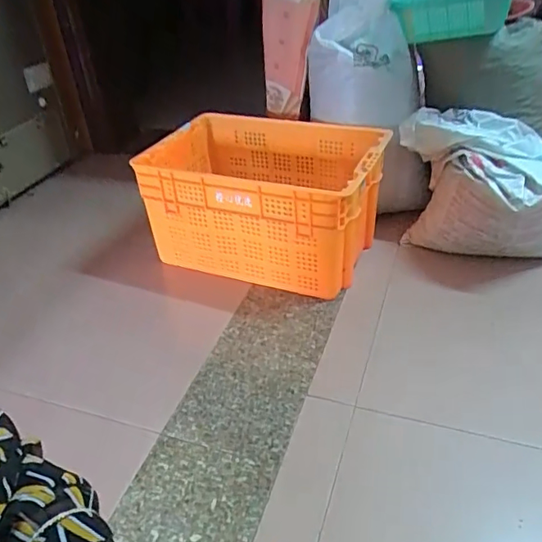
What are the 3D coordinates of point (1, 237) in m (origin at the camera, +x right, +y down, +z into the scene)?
(-0.947, -0.119, 1.832)

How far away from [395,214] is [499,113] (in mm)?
431

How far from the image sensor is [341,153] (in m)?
1.51

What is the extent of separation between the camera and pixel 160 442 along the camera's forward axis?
102.5cm

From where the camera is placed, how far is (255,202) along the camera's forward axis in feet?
4.07

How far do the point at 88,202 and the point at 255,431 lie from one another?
112.8 centimetres

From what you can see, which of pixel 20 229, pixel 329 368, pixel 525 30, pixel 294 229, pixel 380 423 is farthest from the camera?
pixel 20 229

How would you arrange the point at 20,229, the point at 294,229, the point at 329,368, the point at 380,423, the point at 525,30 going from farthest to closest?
the point at 20,229
the point at 525,30
the point at 329,368
the point at 294,229
the point at 380,423

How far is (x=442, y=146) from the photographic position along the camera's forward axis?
149.5 centimetres

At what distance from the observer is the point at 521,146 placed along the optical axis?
4.663ft

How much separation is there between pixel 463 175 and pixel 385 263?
1.144 feet

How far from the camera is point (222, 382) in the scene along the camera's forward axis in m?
1.15

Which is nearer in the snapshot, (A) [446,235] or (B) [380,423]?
(B) [380,423]

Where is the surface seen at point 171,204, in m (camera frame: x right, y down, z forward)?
(-0.257, -0.172, 1.345)

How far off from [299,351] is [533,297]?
657 mm

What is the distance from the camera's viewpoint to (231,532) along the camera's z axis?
87.4 centimetres

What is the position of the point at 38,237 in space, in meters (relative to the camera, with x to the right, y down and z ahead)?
(-0.819, -0.120, 1.840)

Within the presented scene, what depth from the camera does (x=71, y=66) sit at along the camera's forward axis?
6.957 feet

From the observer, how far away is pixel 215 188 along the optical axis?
4.076 ft

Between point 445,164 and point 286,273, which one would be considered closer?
point 286,273

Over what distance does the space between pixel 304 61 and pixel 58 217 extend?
1.01m

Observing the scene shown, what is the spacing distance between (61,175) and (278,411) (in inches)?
47.16
